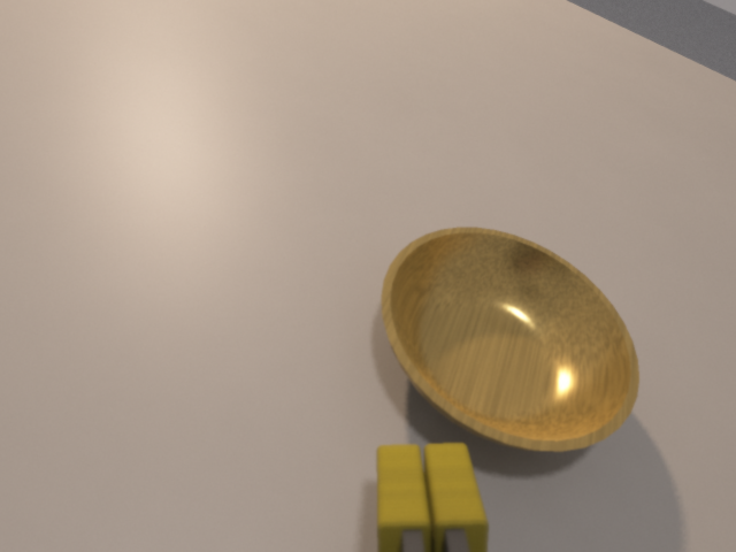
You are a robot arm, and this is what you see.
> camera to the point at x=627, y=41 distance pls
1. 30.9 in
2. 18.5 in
2
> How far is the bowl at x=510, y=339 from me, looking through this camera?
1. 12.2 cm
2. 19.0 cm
2
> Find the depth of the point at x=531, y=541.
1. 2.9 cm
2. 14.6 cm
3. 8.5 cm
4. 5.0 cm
2
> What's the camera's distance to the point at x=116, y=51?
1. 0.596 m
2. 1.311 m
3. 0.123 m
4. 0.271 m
4
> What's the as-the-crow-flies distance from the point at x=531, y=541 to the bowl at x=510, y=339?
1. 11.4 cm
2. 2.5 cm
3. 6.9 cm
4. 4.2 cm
3
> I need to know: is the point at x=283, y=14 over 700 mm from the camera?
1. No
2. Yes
1
